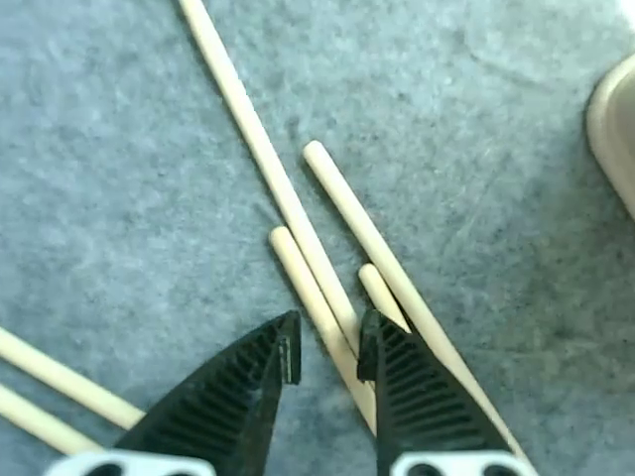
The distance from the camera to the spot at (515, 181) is 12.9 cm.
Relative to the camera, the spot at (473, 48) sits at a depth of 12.5 cm.
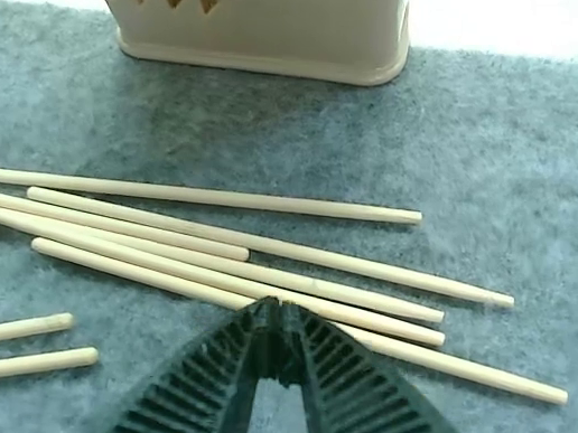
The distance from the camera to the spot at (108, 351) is 17.9 cm.
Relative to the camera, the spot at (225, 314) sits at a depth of 18.1 cm.
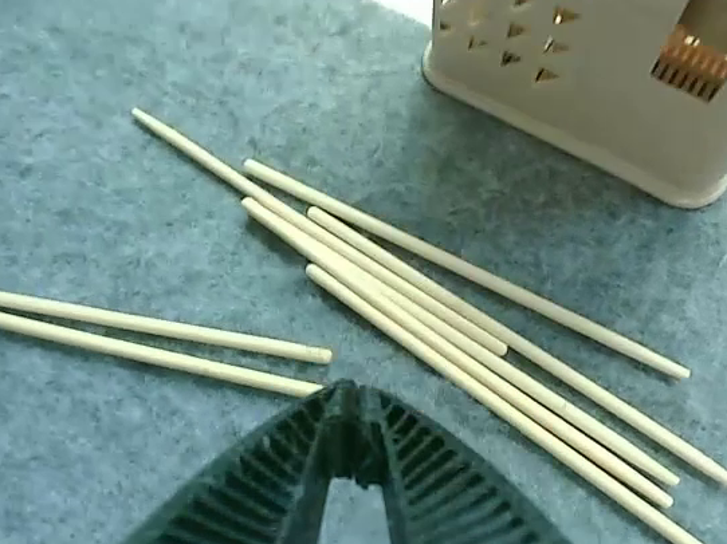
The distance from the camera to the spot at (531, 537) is 8.3 cm.
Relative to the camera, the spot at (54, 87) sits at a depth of 28.6 cm.
